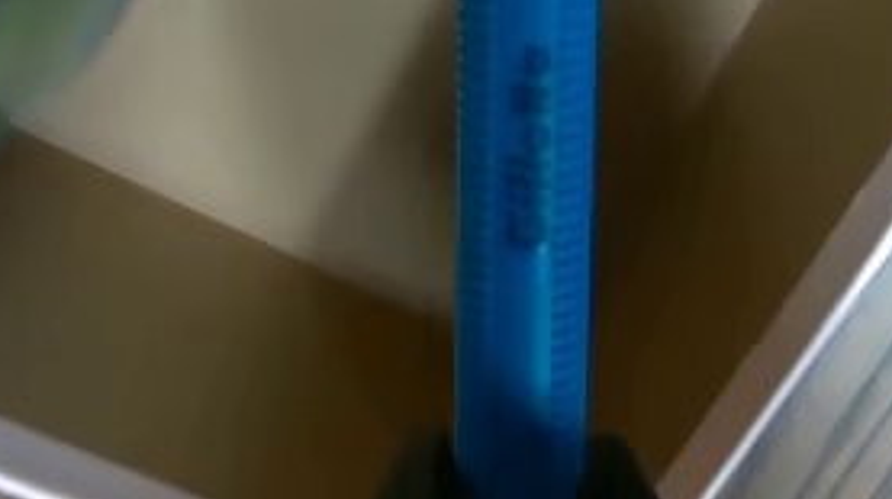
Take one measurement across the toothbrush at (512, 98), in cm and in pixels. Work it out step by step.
Physical span ~ 1.0 cm
Endpoints: (457, 97), (593, 100)
Span in pixels = sqrt((593 - 457)**2 + (100 - 97)**2) = 136 px
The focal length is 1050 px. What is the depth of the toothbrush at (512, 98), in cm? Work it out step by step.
Distance = focal length * physical span / span in pixels = 1050 * 1.0 / 136 = 7.7 cm
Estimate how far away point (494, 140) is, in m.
0.077
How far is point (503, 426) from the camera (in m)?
0.079
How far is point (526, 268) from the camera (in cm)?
7.7
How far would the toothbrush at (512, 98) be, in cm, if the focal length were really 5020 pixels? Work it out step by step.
Distance = focal length * physical span / span in pixels = 5020 * 1.0 / 136 = 36.9 cm
